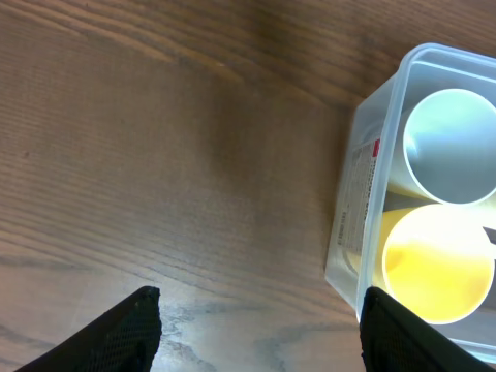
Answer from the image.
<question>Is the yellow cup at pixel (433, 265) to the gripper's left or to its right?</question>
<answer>Right.</answer>
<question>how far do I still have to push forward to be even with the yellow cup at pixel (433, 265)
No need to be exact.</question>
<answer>Around 5 inches.</answer>
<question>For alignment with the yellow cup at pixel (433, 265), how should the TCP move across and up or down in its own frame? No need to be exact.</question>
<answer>Right by 5 inches and down by 4 inches.</answer>
